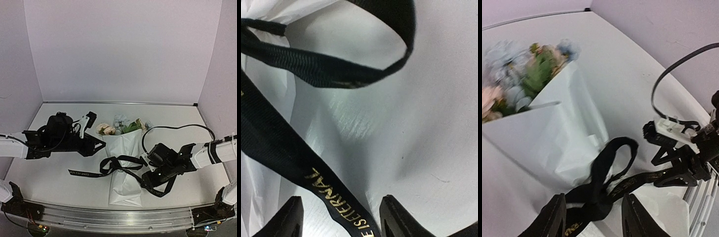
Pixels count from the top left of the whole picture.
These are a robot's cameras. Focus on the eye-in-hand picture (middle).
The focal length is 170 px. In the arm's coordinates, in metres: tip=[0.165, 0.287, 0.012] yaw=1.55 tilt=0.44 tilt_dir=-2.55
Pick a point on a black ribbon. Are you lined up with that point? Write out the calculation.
Black ribbon: at (260, 133)
Spot straight below the gripper: (346, 201)
Offset right in the picture ≈ -0.029 m
Offset up in the picture ≈ 0.048 m
Picture right, in the arm's axes = (cos(yaw), sin(yaw)) = (cos(1.55), sin(1.55)) = (0.021, 1.000)
Picture up, in the arm's axes = (-sin(yaw), cos(yaw)) = (-1.000, 0.021)
Move = offset right · picture right + offset up · picture up = -0.029 · (0.021, 1.000) + 0.048 · (-1.000, 0.021) = (-0.049, -0.028) m
Goal = tip + move = (0.165, 0.287) + (-0.049, -0.028) = (0.116, 0.259) m
Distance to move = √((-0.049)² + (-0.028)²) = 0.056 m
Lined up (within 0.02 m)? 0.056 ≥ 0.02, so no
